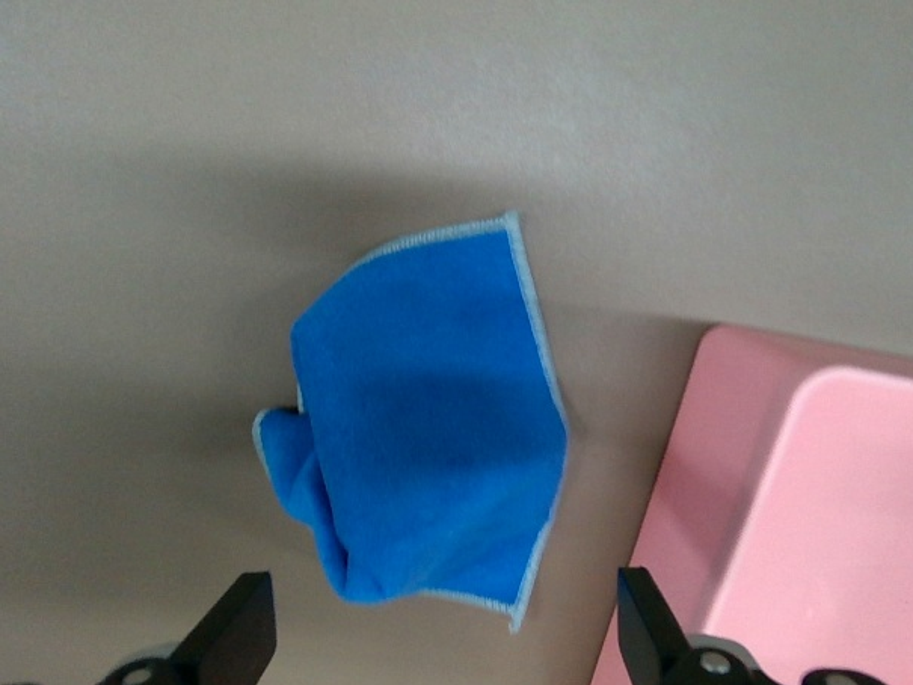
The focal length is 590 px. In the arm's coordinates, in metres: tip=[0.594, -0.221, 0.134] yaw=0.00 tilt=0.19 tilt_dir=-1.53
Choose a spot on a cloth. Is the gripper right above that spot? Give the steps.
Cloth: pixel (430, 454)
Where the gripper would land: (458, 424)
Error right in the image ≈ -0.012 m
Error up in the image ≈ -0.008 m
Image right, in the arm's axes = (cos(yaw), sin(yaw)) = (cos(0.00), sin(0.00)) = (1.000, 0.000)
Image up, in the arm's axes = (-sin(yaw), cos(yaw)) = (0.000, 1.000)
Move = error right · image right + error up · image up = -0.012 · (1.000, 0.000) + (-0.008) · (0.000, 1.000) = (-0.012, -0.008) m
Goal = tip + move = (0.594, -0.221) + (-0.012, -0.008) = (0.582, -0.229) m
Distance to move = √((-0.012)² + (-0.008)²) = 0.014 m
Lined up (within 0.02 m)? 0.014 < 0.02, so yes
